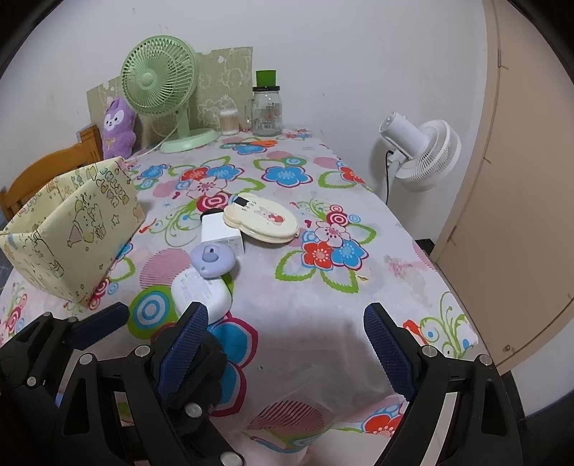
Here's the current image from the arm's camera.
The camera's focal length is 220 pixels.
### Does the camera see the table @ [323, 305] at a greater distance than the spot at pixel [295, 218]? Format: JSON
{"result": false}

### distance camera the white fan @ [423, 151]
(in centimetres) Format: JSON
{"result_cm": 55.0}

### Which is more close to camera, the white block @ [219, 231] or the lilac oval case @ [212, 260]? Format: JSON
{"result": "lilac oval case"}

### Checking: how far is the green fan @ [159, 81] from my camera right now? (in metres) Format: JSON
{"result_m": 0.323}

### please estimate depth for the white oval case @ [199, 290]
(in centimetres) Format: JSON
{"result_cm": 15.8}

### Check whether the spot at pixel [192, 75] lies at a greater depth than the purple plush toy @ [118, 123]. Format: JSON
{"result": false}

